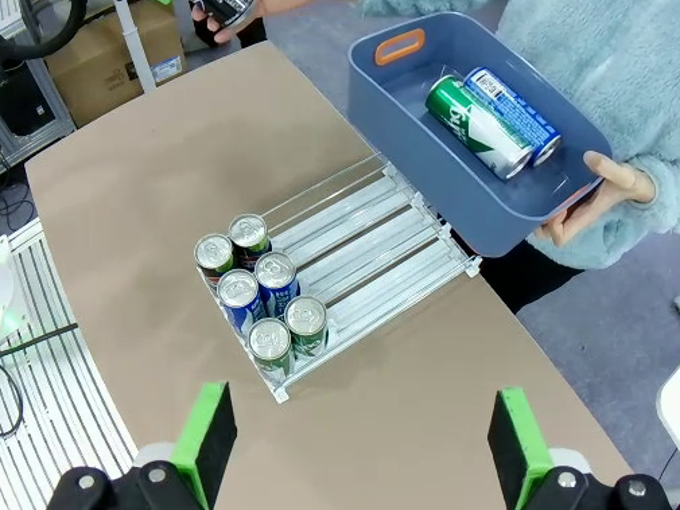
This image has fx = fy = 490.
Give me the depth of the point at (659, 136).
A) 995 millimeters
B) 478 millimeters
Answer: B
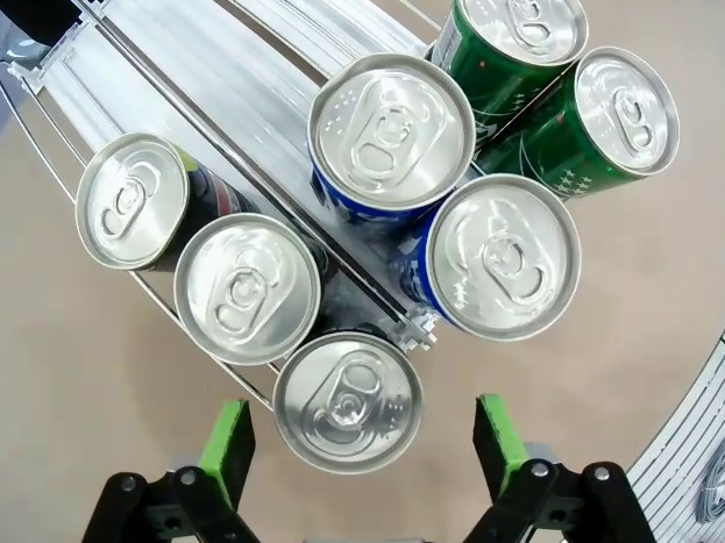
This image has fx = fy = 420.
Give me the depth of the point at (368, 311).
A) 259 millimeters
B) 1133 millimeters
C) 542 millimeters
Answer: A
